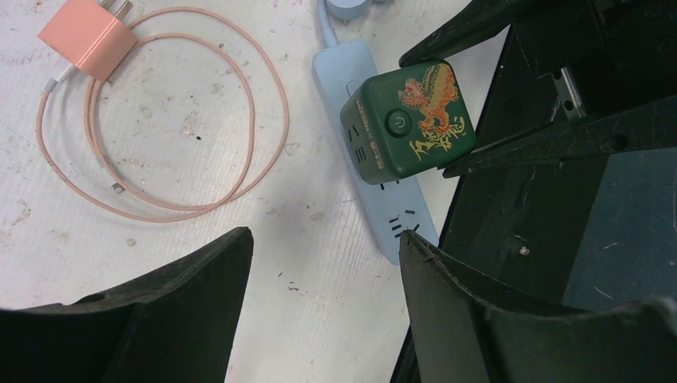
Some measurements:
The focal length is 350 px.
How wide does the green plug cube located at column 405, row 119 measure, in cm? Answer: 7.2 centimetres
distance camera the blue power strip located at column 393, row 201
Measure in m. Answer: 0.267 metres
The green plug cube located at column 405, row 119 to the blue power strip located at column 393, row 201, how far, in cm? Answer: 10.0 centimetres
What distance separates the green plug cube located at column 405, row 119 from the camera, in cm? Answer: 17.8 centimetres
